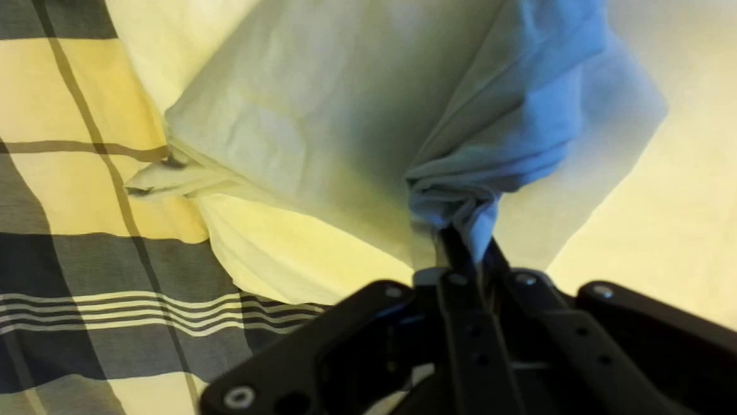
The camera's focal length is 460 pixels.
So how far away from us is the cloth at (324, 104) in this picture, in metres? 0.222 m.
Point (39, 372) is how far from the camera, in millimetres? 461 mm.
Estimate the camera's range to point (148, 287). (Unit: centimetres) 41.6 cm.
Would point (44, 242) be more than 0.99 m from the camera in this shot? No.
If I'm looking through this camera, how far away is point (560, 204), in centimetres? 22.9 cm.
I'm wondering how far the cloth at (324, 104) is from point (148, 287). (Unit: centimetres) 28.8 cm.
